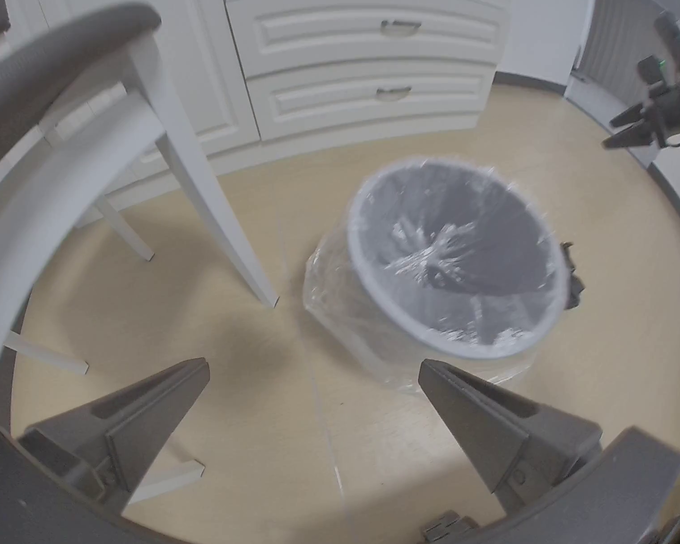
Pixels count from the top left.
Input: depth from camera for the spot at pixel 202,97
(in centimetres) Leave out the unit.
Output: 40.0
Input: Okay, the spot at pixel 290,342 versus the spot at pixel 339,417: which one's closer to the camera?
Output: spot at pixel 339,417
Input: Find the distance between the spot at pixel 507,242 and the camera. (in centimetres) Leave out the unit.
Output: 26.1
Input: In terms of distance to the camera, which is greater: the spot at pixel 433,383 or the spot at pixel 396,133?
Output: spot at pixel 396,133
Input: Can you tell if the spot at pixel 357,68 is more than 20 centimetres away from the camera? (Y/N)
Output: Y
